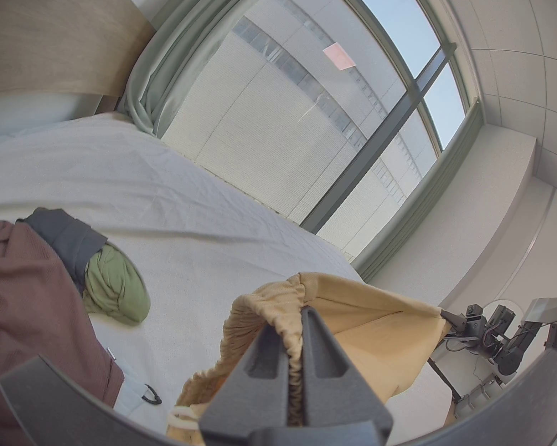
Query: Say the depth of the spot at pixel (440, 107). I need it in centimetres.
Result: 134 cm.
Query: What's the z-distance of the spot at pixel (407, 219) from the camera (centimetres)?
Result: Its depth is about 170 cm.
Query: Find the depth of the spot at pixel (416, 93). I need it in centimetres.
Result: 116 cm, roughly.
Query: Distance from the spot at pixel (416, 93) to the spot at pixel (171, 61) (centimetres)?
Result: Approximately 189 cm.
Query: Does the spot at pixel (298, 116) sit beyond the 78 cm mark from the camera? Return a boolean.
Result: True
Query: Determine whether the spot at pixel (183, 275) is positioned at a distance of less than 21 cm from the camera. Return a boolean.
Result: False
